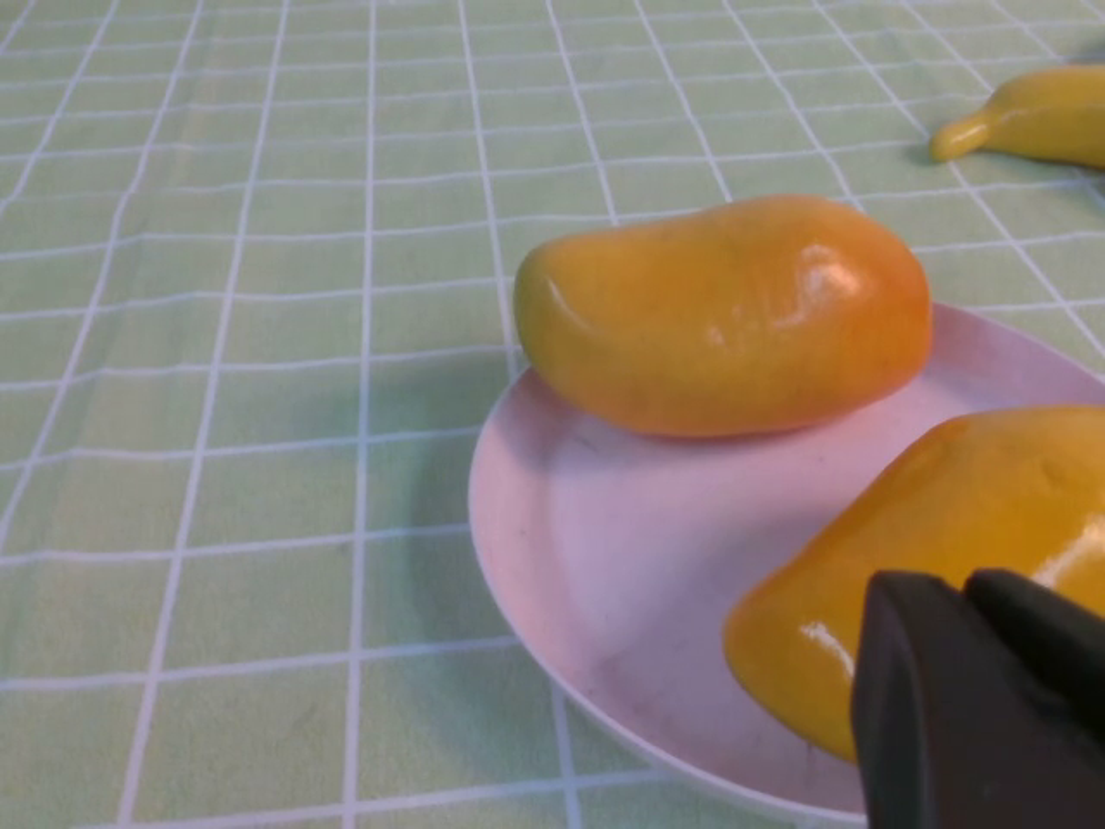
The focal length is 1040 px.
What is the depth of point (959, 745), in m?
0.076
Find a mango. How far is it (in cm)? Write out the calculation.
Position in the image: (769, 311)
Edge pixels: (530, 362), (926, 282)
Size in pixels = √((926 - 530)² + (362 - 282)²) = 404 px
True size ≈ 10.9 cm
Distance from the camera = focal length × true size / size in pixels = 1040 × 10.9 / 404 = 28.1 cm
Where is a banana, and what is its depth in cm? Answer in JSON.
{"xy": [1045, 116], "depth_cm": 41.1}
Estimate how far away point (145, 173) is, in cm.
44.3
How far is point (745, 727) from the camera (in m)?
0.237
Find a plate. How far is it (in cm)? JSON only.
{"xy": [618, 543], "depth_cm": 27.9}
